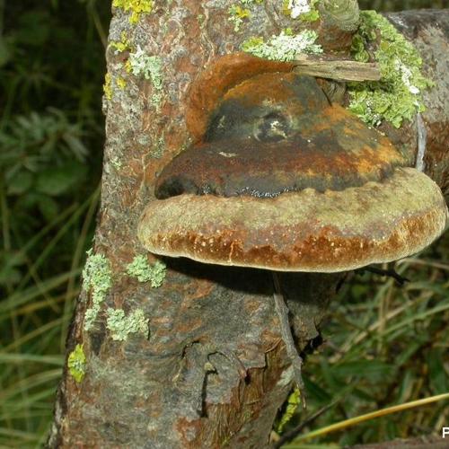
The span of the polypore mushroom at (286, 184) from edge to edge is 9.9 cm.
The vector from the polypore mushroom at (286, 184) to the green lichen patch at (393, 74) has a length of 10.0 cm.
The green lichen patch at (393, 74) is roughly 3.0 cm across.
